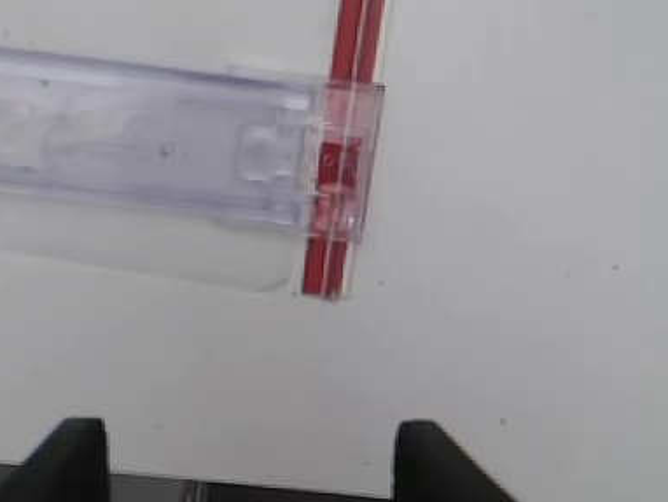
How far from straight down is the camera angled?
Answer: 17 degrees
